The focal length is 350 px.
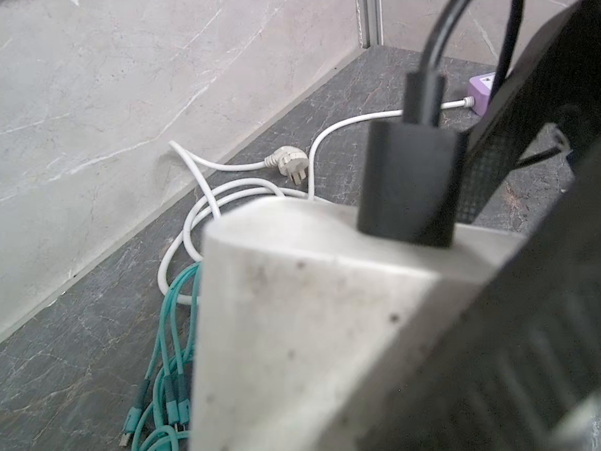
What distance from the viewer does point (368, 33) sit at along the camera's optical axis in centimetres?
64.4

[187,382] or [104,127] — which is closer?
[187,382]

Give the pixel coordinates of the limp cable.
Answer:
(463, 0)

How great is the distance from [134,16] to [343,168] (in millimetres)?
257

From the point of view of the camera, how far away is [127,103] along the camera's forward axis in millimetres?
398

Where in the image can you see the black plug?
(407, 187)

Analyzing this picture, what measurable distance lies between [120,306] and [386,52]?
1.744 feet

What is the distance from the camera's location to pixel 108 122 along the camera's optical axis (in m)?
0.393

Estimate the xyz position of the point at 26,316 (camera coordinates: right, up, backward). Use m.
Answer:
(-0.244, -0.076, -0.383)

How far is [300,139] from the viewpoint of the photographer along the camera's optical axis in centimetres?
47.3

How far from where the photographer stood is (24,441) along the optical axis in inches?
11.96

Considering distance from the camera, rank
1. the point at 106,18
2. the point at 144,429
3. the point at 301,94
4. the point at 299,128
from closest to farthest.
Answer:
1. the point at 144,429
2. the point at 106,18
3. the point at 299,128
4. the point at 301,94

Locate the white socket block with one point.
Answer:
(300, 320)

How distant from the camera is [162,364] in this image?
1.021 ft

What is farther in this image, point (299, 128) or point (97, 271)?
point (299, 128)

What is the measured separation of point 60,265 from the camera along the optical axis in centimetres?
41.2

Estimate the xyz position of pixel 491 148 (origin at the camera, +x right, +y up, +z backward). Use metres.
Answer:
(0.042, 0.016, -0.069)

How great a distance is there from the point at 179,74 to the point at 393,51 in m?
0.367

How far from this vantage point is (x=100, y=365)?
12.88 inches

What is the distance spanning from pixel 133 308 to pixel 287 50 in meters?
0.386
